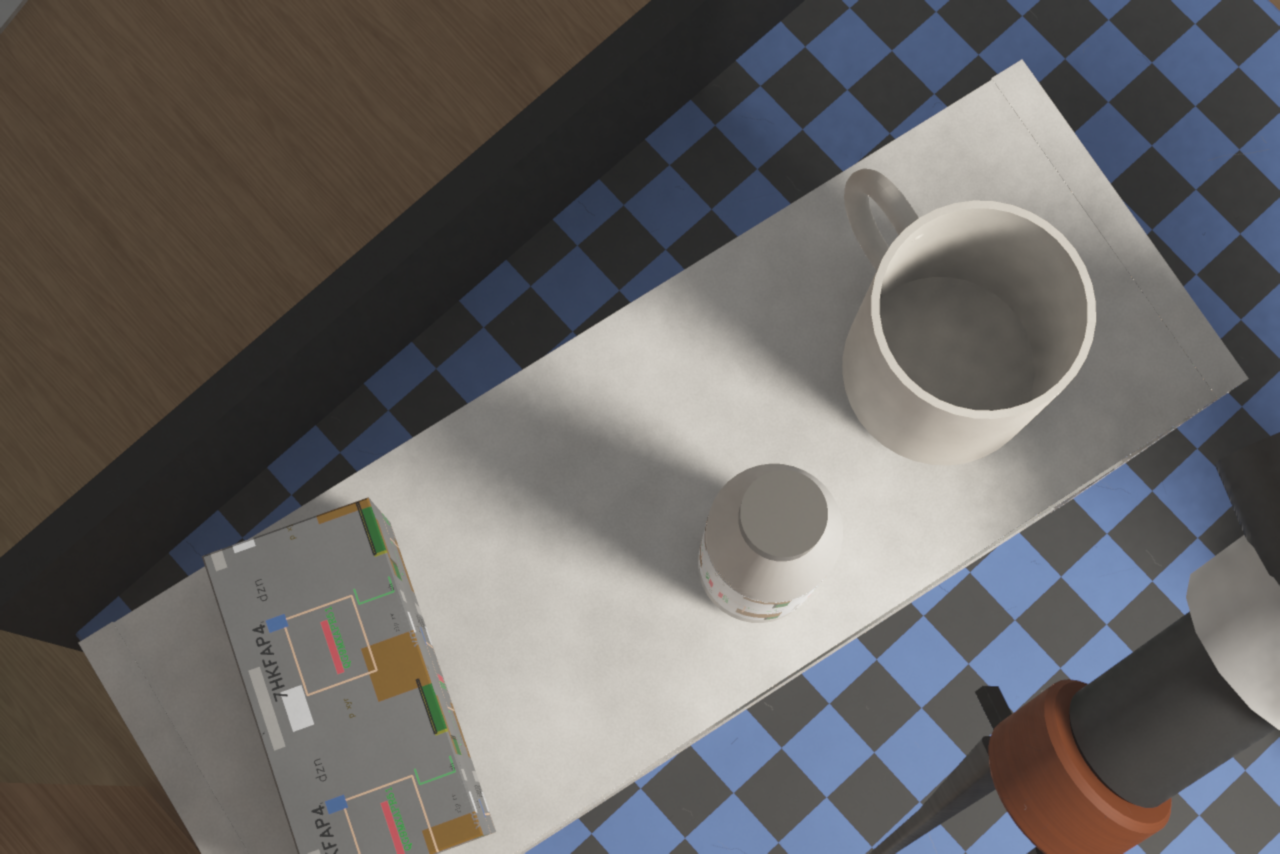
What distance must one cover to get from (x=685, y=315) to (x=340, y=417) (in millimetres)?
391

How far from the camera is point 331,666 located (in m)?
0.73

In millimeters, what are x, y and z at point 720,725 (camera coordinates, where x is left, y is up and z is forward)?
(-46, -169, 1119)

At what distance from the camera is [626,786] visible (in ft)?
3.65

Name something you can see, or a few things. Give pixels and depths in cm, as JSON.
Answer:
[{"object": "mug", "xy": [961, 323], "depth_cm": 82.8}, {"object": "box", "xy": [347, 688], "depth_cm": 73.2}]

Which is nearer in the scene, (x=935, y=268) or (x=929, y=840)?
(x=935, y=268)

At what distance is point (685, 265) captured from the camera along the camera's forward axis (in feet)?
3.89

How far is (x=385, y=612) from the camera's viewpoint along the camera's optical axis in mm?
737

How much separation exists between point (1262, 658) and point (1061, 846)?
12.2 cm

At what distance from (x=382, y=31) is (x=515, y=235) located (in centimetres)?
83.4

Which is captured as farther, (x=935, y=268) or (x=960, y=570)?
(x=960, y=570)

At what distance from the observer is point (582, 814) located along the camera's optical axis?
1.11 m

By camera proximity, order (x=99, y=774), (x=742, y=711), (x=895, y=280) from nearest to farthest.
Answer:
(x=895, y=280), (x=742, y=711), (x=99, y=774)

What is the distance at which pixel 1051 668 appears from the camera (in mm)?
1142

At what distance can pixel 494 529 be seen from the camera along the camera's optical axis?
32.09 inches

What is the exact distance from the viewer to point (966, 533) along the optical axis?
2.676 ft

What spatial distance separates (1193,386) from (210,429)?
49.6cm

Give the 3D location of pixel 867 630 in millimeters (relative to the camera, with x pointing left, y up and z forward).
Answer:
(-130, -116, 1129)
